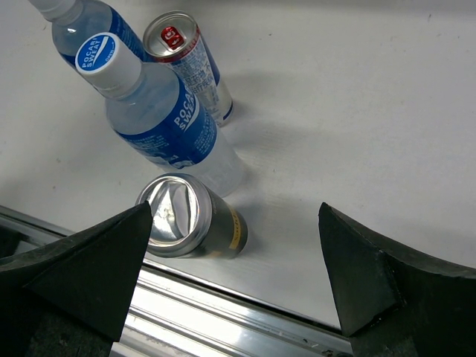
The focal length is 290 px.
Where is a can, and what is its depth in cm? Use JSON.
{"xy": [172, 40], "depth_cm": 25.4}
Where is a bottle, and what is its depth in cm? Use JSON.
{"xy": [152, 111], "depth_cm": 18.8}
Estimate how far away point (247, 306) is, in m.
0.297
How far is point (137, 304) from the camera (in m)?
0.324
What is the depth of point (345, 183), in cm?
31.2
